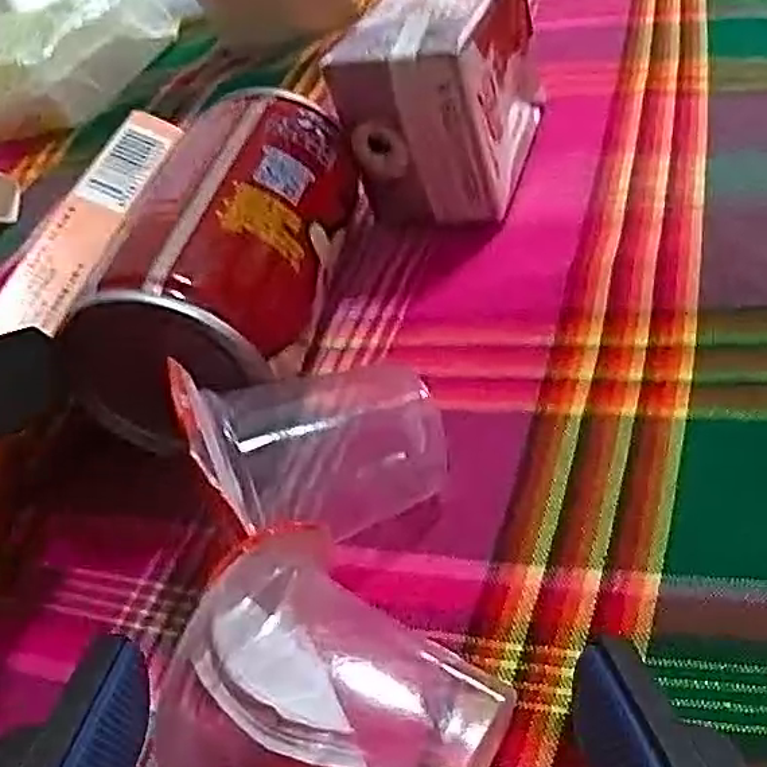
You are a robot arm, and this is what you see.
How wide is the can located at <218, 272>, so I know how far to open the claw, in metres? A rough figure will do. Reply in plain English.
Width-wise, the can located at <218, 272> comes in at 0.05 metres.
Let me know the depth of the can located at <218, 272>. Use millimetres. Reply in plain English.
The distance between the lens and the can located at <218, 272> is 161 millimetres.
